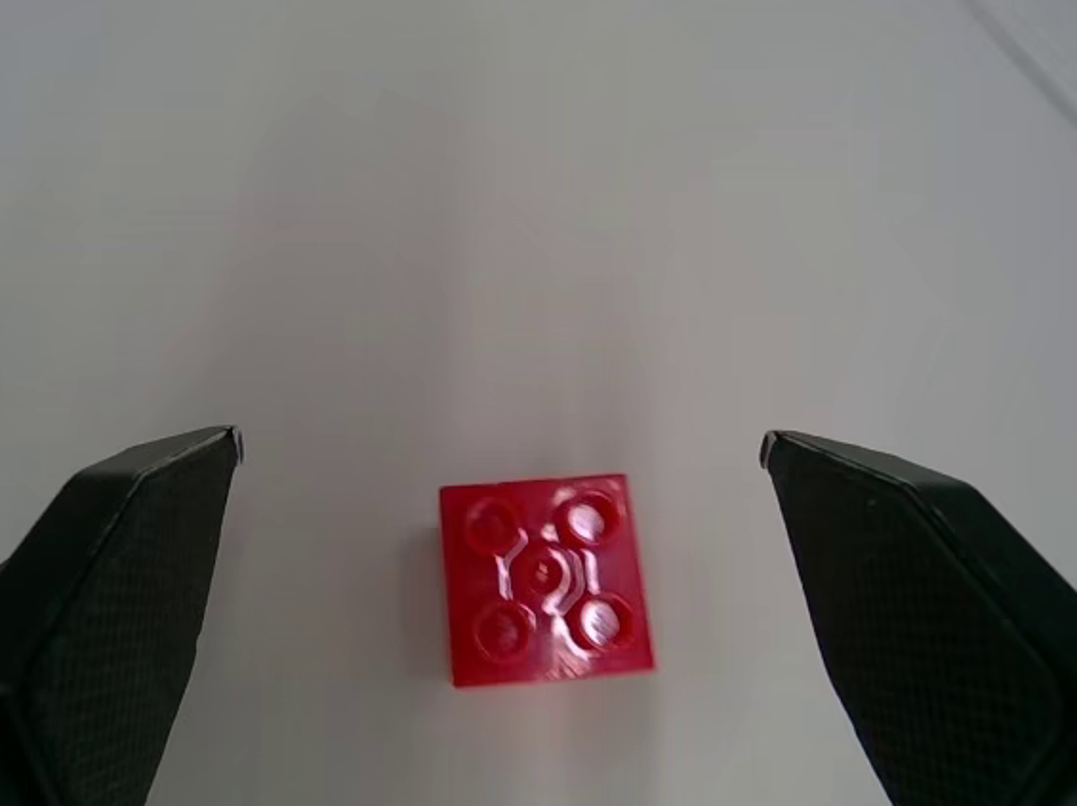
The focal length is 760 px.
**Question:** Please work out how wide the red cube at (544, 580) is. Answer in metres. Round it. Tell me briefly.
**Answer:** To fit around the red cube at (544, 580), the fingers should spread 0.03 m.

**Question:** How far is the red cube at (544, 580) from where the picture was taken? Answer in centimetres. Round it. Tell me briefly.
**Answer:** The red cube at (544, 580) lies at roughly 12 cm from the camera.

